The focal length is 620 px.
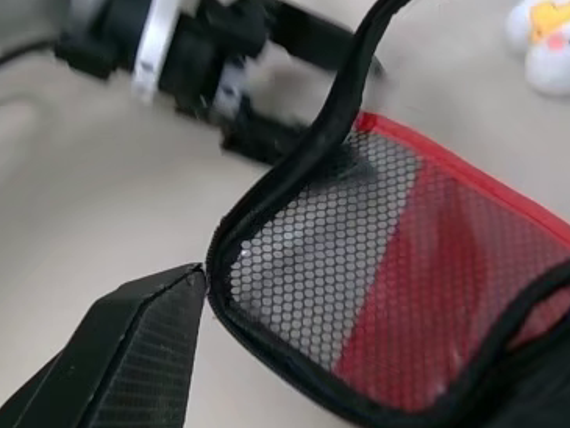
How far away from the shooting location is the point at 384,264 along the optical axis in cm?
25.8

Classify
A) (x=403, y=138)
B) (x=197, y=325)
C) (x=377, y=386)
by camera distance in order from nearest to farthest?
(x=197, y=325) < (x=377, y=386) < (x=403, y=138)

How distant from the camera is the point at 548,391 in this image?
21.9 centimetres

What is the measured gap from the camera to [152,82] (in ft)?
0.90

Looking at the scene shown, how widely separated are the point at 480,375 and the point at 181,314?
0.16 metres

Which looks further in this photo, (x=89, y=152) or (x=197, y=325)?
(x=89, y=152)

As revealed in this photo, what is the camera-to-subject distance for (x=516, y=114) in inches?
12.32

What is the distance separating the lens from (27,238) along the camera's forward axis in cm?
29.1

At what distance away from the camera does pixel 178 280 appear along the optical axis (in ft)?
0.31

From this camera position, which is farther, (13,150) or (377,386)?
(13,150)

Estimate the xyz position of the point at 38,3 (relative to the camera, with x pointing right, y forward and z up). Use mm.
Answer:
(-101, 265, 86)

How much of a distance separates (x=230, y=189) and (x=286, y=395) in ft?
0.35

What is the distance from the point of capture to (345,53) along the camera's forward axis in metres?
0.32

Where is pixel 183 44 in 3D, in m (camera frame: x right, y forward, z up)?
(-0.043, 0.273, 0.073)

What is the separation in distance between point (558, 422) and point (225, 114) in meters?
0.19

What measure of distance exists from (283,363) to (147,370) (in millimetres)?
164

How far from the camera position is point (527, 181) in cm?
28.5

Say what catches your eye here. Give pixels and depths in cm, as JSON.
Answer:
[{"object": "toy", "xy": [562, 38], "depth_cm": 31.7}, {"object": "case", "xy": [506, 324], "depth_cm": 23.1}]
